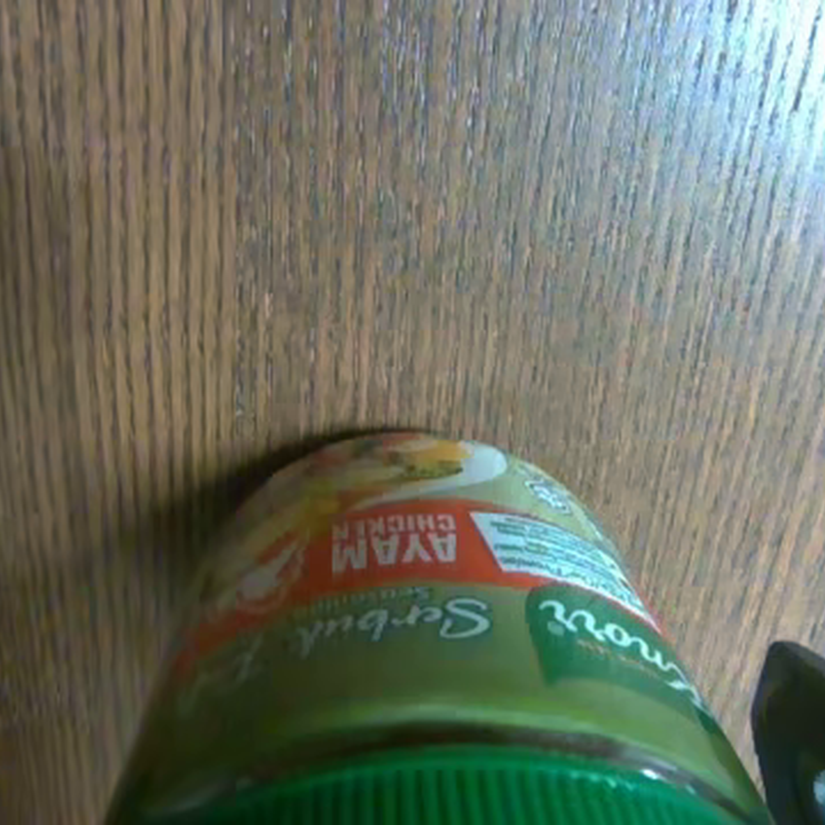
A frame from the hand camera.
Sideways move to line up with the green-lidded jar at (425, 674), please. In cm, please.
0.4 cm right.
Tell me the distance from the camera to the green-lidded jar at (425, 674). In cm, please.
Roughly 5.7 cm.
